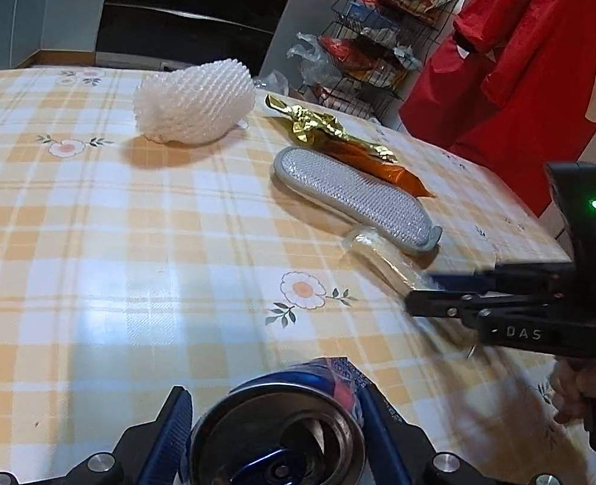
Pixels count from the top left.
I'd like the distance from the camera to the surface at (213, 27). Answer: roughly 64.6 in
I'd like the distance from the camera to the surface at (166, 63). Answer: roughly 67.6 in
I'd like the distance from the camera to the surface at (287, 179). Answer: roughly 11.7 in
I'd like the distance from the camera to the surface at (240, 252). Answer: roughly 9.2 in
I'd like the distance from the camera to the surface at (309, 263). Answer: roughly 9.9 in
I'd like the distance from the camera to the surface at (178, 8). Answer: roughly 59.8 in
